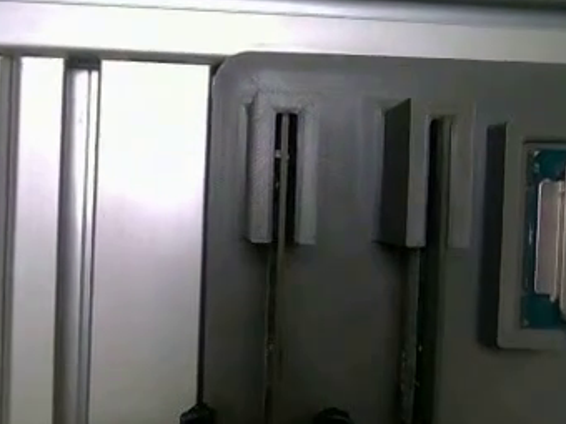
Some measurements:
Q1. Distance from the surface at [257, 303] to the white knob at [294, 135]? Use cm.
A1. I can't find the white knob in this picture.

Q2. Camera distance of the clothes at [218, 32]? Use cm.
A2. The camera can't see the clothes from here.

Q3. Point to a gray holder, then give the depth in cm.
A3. [345, 165], 17.6 centimetres

